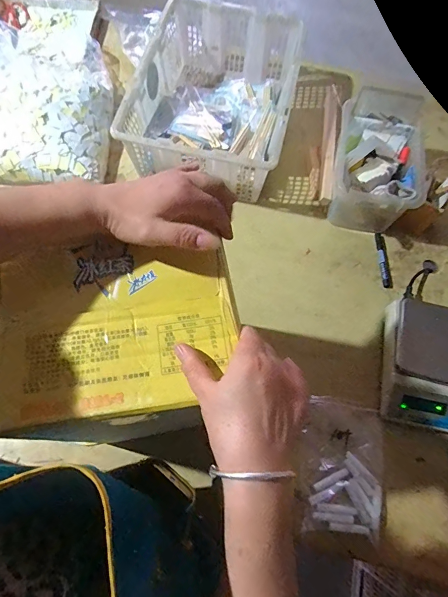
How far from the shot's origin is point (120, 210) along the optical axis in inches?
13.71

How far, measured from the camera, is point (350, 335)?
2.499 ft

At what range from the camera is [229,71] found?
40.80 inches

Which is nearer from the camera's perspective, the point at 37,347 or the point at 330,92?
the point at 37,347

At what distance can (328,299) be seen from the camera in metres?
0.80

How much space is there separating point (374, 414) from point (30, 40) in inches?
52.89

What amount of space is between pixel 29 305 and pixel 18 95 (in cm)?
72.7

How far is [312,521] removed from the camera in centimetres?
62.6

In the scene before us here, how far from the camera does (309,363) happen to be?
2.403 ft

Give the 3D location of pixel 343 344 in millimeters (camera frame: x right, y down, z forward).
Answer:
(250, 97, 756)

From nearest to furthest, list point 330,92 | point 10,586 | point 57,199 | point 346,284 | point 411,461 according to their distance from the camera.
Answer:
point 10,586 → point 57,199 → point 411,461 → point 346,284 → point 330,92

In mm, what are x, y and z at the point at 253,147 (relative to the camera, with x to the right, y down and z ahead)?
(70, -358, 855)

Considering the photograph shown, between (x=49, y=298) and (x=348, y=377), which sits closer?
(x=49, y=298)

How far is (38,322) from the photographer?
357 millimetres

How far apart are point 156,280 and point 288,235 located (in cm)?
54.7

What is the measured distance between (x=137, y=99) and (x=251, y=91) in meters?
0.33

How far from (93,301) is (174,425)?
1.272 ft

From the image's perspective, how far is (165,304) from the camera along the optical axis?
1.215 ft

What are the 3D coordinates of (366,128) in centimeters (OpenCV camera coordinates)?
(33.3, -39.8, 84.6)

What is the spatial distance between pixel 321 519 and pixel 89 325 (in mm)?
544

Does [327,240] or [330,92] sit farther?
[330,92]

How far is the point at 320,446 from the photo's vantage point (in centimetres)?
67.8

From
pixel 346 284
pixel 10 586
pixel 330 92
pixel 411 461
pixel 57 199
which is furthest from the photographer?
pixel 330 92
